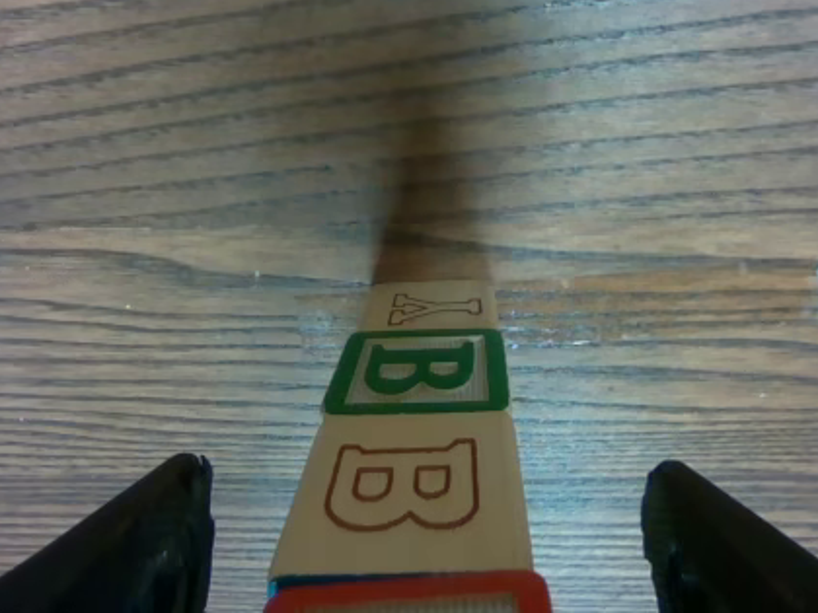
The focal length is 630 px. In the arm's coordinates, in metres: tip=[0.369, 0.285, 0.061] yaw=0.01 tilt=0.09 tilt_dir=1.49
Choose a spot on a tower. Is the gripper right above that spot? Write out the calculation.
Tower: pixel (413, 458)
Going straight down, the gripper lands at: (443, 314)
Error right in the image: about -0.004 m
Error up in the image: about 0.012 m, ignoring height (the point only appears below the landing spot because of the viewpoint)
Image right, in the arm's axes = (cos(yaw), sin(yaw)) = (cos(0.01), sin(0.01)) = (1.000, 0.010)
Image up, in the arm's axes = (-sin(yaw), cos(yaw)) = (-0.010, 1.000)
Move = error right * image right + error up * image up = -0.004 * (1.000, 0.010) + 0.012 * (-0.010, 1.000) = (-0.004, 0.012) m
Goal = tip + move = (0.369, 0.285) + (-0.004, 0.012) = (0.365, 0.297) m
Distance to move = sqrt((-0.004)^2 + 0.012^2) = 0.013 m
Lined up (within 0.02 m)? 0.013 < 0.02, so yes
